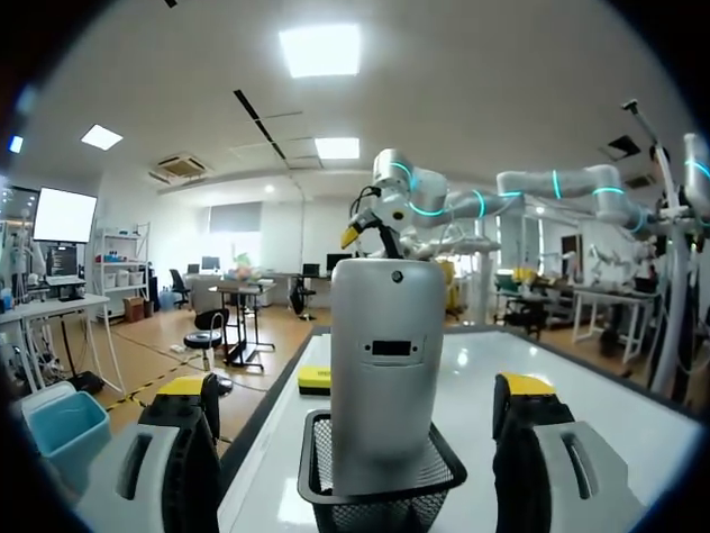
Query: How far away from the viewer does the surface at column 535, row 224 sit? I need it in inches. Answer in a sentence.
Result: From the viewpoint of this photo, the surface at column 535, row 224 is 152.2 inches away.
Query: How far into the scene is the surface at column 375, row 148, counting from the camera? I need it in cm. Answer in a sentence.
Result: The distance from the camera to the surface at column 375, row 148 is 314.5 centimeters.
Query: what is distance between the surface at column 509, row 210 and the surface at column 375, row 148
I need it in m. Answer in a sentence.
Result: The surface at column 375, row 148 lies at a distance from the surface at column 509, row 210 of about 2.905 meters.
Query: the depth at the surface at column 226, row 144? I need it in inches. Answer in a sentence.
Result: Relative to the camera, the surface at column 226, row 144 sits at a depth of 104.7 inches.
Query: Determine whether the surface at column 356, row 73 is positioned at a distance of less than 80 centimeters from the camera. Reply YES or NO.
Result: NO.
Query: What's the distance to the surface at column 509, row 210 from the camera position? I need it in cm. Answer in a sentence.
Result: The estimated depth of the surface at column 509, row 210 from the camera is 67.4 centimeters.
